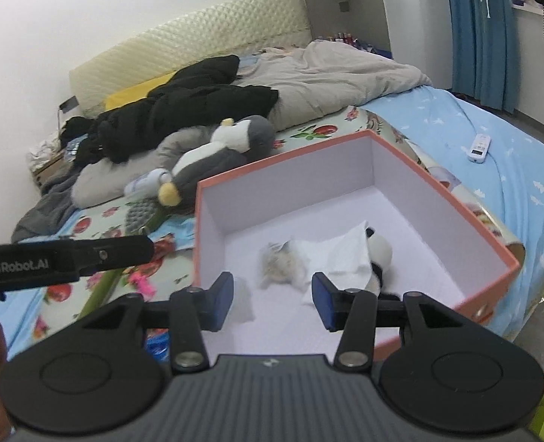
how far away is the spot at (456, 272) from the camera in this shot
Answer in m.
0.300
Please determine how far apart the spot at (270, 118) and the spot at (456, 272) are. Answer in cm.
62.5
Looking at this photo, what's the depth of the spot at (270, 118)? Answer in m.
0.752
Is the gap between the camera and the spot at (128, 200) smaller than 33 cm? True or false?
false
